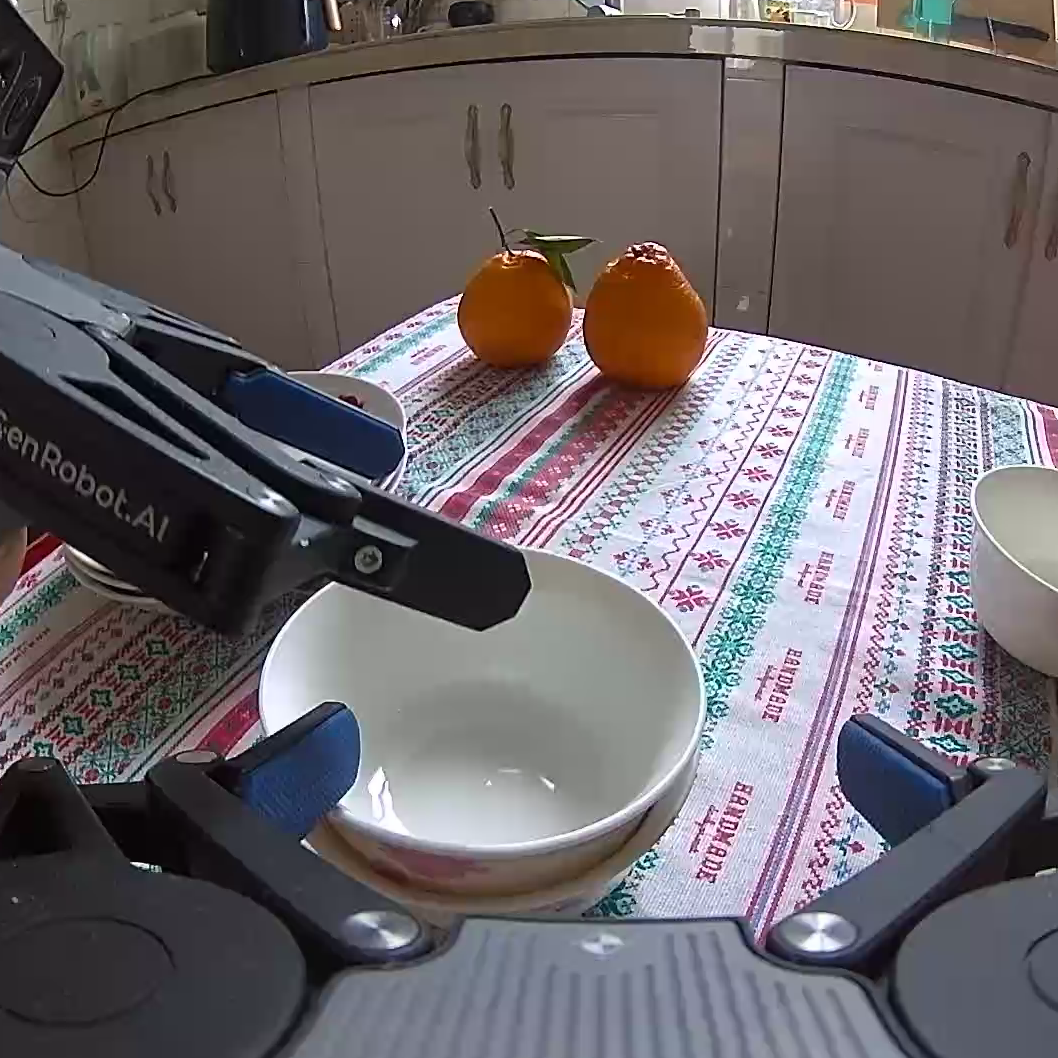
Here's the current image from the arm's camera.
Q: teleop here, will the orange at pixel <645, 328> fit between the pads at 0.059 metres open? Yes or no?
A: no
